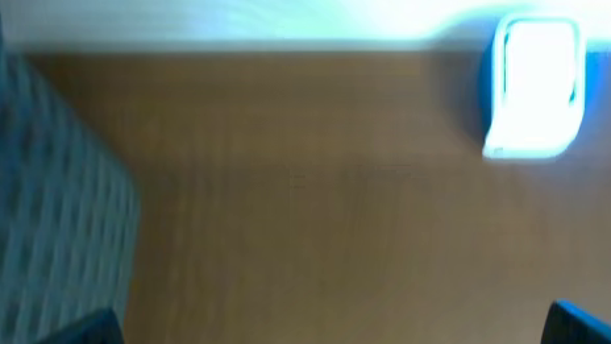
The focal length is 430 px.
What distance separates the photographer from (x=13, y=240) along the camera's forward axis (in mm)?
265

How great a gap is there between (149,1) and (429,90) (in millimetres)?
340

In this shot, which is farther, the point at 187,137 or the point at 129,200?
the point at 187,137

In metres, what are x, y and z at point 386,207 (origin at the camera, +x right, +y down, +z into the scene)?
(0.088, 0.038, 0.458)

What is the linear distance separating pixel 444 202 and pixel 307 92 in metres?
0.204

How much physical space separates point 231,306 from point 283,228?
0.313ft

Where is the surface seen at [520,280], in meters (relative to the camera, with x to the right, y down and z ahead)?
(0.219, 0.110, 0.417)

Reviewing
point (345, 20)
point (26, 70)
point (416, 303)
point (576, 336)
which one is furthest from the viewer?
point (345, 20)

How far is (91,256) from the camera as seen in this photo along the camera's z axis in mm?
357

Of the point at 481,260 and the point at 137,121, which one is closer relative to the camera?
the point at 481,260

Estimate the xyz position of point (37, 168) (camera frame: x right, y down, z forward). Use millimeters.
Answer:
(-173, -3, 289)

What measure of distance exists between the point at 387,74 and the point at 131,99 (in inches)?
12.37

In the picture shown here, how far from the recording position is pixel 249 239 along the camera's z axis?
1.521ft

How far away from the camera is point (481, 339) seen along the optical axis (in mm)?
404

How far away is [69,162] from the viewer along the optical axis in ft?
1.067

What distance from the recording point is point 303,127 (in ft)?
1.640

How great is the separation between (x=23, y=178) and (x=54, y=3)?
0.334 metres

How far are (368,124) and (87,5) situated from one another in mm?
355

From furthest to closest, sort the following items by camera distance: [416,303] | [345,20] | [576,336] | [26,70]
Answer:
[345,20] → [416,303] → [26,70] → [576,336]

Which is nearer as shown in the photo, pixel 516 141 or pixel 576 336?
pixel 576 336

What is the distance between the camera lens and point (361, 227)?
454mm

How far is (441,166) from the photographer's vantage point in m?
0.466

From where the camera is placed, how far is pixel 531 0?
450mm
